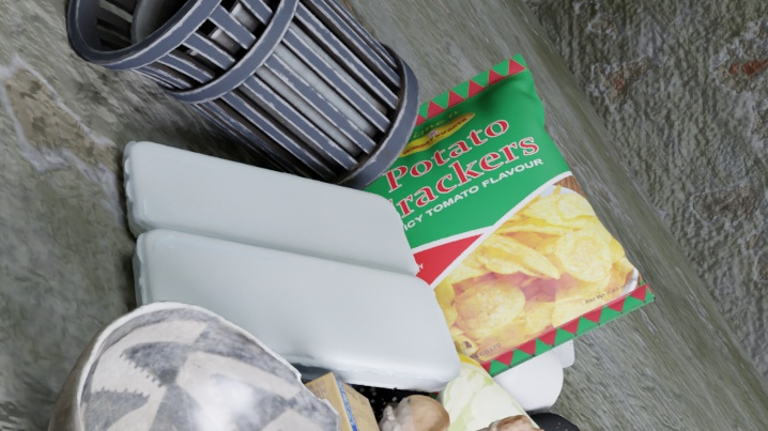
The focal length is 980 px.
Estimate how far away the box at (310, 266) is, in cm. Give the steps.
Edges: (134, 261), (451, 336)
Real span: about 20.8 cm
Span in pixels = sqrt((451 - 134)^2 + (336 - 261)^2) = 326 px
Distance from the camera = focal length * real span / span in pixels = 980 * 20.8 / 326 = 62.5 cm
